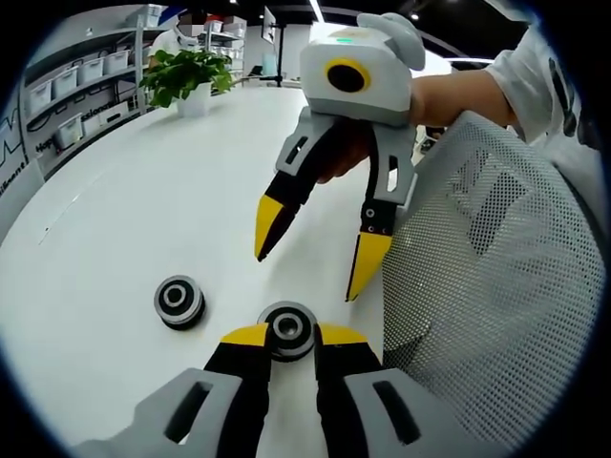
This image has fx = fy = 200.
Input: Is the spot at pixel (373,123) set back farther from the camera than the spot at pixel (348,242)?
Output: no
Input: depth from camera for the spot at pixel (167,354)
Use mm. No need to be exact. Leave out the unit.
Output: 108
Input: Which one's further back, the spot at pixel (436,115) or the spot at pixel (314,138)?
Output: spot at pixel (436,115)
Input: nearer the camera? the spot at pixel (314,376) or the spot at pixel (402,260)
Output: spot at pixel (314,376)
